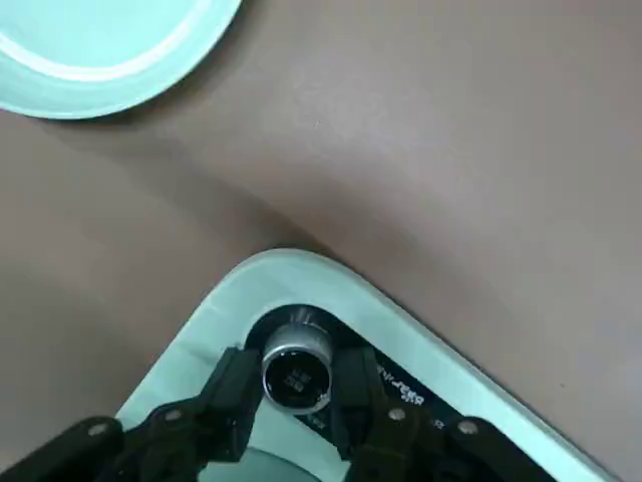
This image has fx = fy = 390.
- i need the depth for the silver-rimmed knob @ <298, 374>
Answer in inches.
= 6.1
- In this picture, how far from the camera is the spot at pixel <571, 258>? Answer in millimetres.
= 218
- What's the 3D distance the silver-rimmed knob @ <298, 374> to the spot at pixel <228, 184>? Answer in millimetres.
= 114
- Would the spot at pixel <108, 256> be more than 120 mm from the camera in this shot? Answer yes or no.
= Yes.
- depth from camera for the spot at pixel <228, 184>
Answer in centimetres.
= 21.7
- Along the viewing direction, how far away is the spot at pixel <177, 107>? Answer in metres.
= 0.210
